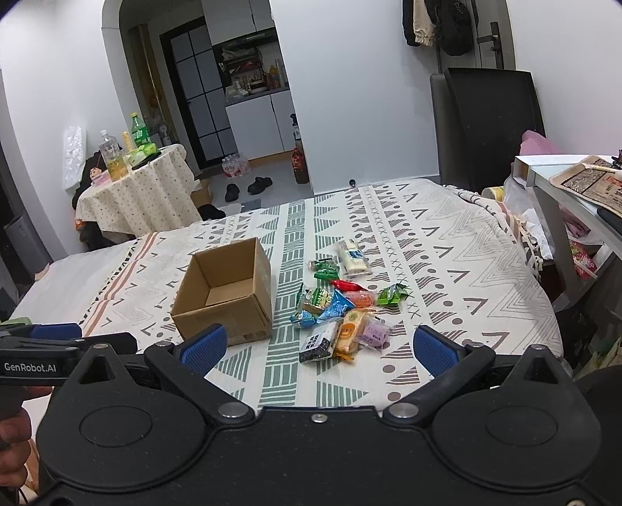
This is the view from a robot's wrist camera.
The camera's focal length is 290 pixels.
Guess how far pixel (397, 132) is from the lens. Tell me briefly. Looking through the camera, pixel (397, 132) is about 165 cm away.
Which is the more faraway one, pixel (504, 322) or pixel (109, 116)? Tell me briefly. Comparing pixel (504, 322) with pixel (109, 116), the object at greater depth is pixel (109, 116).
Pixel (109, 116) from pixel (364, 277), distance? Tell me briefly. Pixel (109, 116) and pixel (364, 277) sit about 203 cm from each other.
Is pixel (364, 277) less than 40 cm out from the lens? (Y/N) N
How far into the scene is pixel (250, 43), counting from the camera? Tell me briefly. Along the camera's viewing axis, pixel (250, 43) is 249 cm out.
